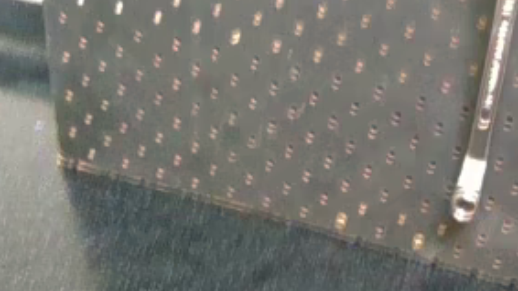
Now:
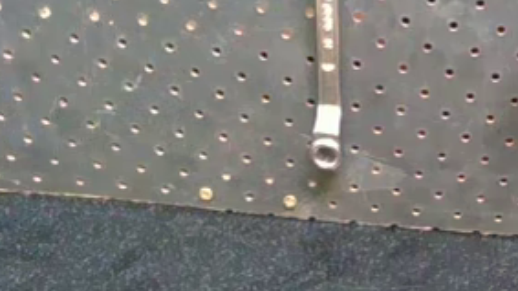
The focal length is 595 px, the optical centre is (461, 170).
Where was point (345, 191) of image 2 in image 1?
[472, 241]
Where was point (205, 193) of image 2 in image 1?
[340, 222]
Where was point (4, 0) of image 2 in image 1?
[204, 21]
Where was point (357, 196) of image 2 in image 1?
[483, 249]
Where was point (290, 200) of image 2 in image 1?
[417, 242]
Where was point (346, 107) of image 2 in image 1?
[491, 161]
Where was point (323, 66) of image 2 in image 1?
[476, 120]
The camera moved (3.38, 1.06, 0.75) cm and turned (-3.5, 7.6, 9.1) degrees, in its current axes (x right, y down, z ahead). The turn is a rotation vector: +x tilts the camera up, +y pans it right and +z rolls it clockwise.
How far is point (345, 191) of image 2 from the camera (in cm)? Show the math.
Match in image 1: (472, 241)
Lens distortion: small
With the camera's turn undone = (472, 241) rotated by (3.5, -7.6, -9.1) degrees = (401, 208)
Parallax in x = 401 − 345 = 56 px
Pixels from centre = 401 − 461 = -60 px
Depth = (focal length × move right − pixels from centre × move ahead) / parallax = (595 × 3.38 − (-60) × 0.75) / 56 = (2011.1 − (-45)) / 56 = 2056.1 / 56 = 36.7 cm
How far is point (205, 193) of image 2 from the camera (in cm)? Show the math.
Match in image 1: (340, 222)
Lens distortion: small
With the camera's turn undone = (340, 222) rotated by (3.5, -7.6, -9.1) degrees = (263, 212)
Parallax in x = 263 − 205 = 58 px
Pixels from centre = 263 − 461 = -198 px
Depth = (focal length × move right − pixels from centre × move ahead) / parallax = (595 × 3.38 − (-198) × 0.75) / 58 = (2011.1 − (-148.5)) / 58 = 2159.6 / 58 = 37.2 cm
